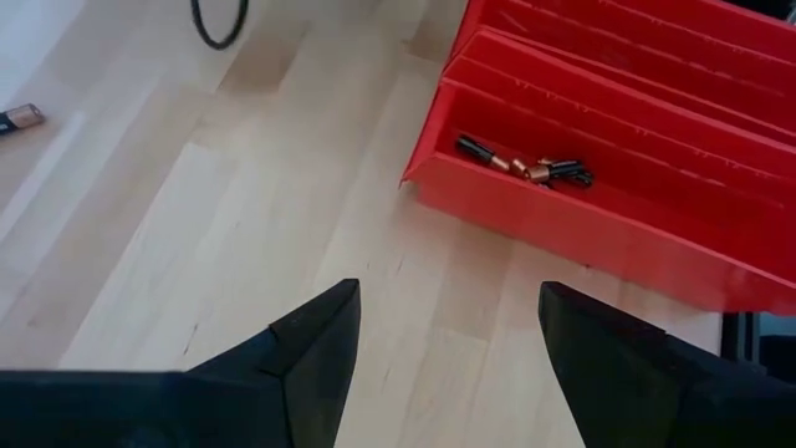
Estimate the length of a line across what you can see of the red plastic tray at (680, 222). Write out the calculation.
Real size ~ 12.6 cm
Edges: (592, 264), (655, 98)
Apparent size = sqrt((655 - 592)**2 + (264 - 98)**2) = 178 px
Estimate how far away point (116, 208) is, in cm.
30.6
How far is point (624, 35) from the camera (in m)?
0.34
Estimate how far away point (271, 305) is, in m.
0.30
